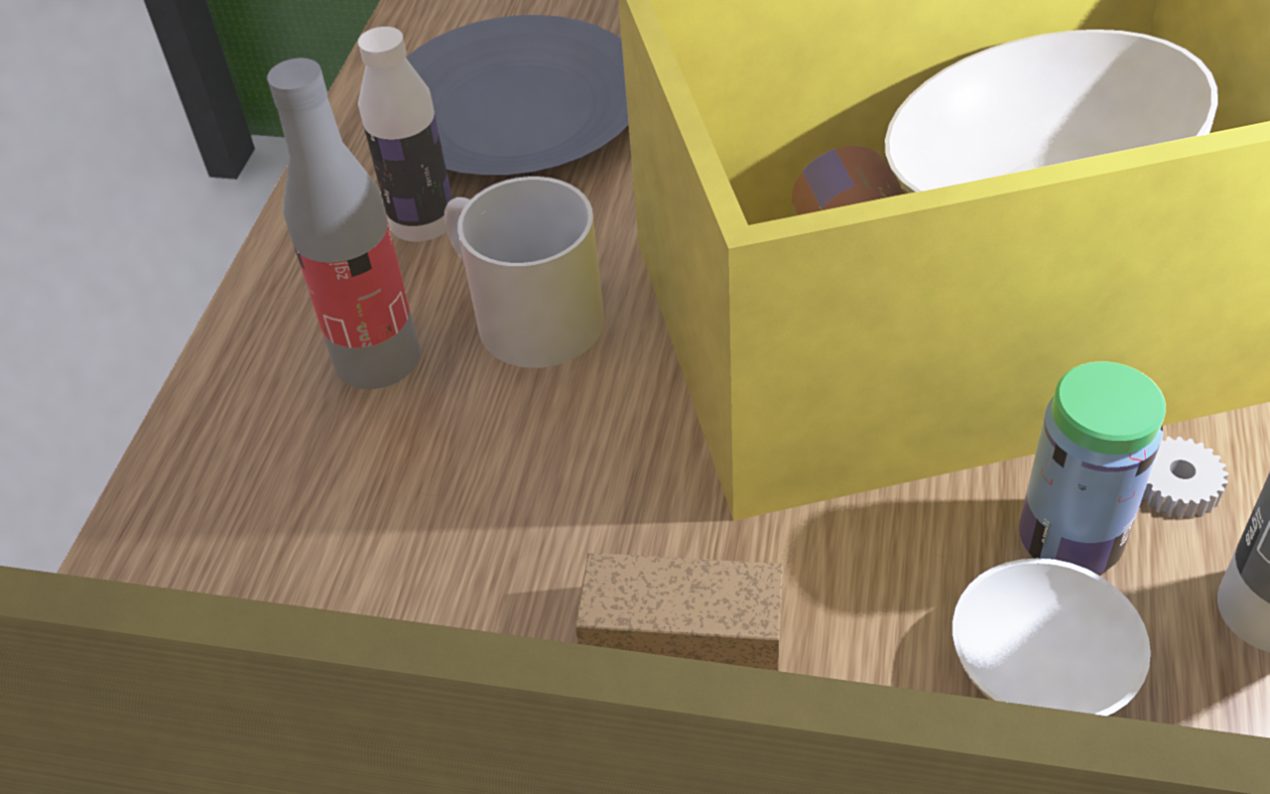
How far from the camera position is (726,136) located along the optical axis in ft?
3.077

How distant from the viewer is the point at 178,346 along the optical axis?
2176mm

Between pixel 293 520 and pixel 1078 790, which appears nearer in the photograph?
pixel 1078 790

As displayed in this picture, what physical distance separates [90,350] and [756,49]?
160.3cm

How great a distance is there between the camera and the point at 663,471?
0.866 meters

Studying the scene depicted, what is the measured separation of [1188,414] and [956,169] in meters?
0.213

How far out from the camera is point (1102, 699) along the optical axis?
0.729m

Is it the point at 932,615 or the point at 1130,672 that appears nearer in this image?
the point at 1130,672

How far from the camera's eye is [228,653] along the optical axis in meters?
0.477

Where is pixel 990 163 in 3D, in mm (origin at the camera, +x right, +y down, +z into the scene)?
(234, -154, 909)

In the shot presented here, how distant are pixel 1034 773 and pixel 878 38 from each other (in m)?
0.593

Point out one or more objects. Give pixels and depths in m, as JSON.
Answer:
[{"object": "bottle", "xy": [403, 138], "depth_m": 0.958}]

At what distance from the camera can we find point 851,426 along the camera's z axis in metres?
0.796

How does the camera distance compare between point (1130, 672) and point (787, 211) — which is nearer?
point (1130, 672)

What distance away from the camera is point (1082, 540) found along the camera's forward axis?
2.503 feet

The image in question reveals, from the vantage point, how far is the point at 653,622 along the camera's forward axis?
752 mm

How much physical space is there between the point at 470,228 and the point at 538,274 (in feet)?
0.242

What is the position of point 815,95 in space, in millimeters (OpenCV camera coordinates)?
(121, -202, 929)
